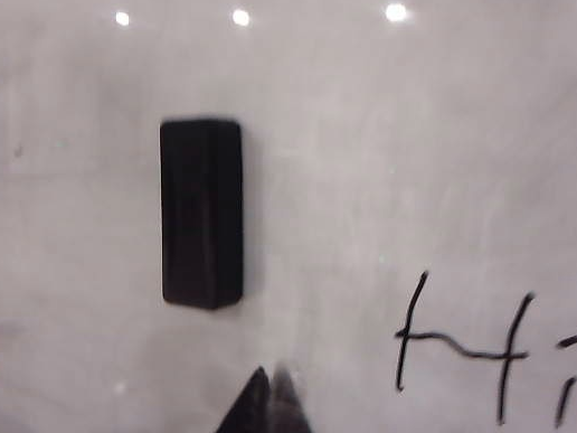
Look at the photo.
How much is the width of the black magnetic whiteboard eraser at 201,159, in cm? 5.3 centimetres, roughly.
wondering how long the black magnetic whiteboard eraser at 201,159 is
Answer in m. Best guess, 0.120 metres.
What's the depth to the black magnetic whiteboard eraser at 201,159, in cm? Approximately 31.9 centimetres.
